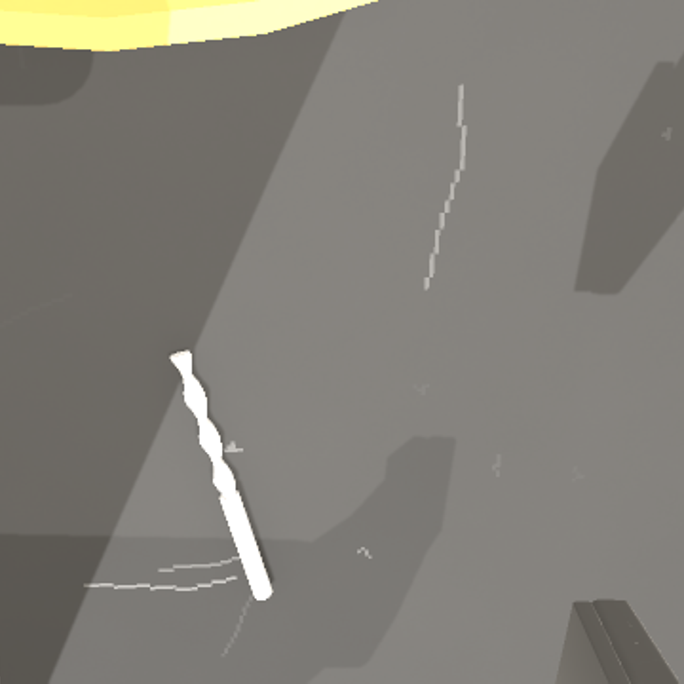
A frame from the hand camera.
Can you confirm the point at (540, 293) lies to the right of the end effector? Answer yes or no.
yes
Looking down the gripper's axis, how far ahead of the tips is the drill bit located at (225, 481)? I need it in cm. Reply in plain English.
In the pointing direction, the distance still to close between the jaws and the drill bit located at (225, 481) is 5 centimetres.
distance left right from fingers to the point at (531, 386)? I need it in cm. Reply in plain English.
To be in line with the point at (531, 386), the fingertips should slide 5 centimetres to the right.
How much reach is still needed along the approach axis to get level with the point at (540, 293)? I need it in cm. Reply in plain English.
Along the tool axis, the point at (540, 293) sits beyond the tool tip by 6 centimetres.
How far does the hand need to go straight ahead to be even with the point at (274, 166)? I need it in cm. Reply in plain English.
The fingertips would come level with the point at (274, 166) after a forward move of 5 centimetres.
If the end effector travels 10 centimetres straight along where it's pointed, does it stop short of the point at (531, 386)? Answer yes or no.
no
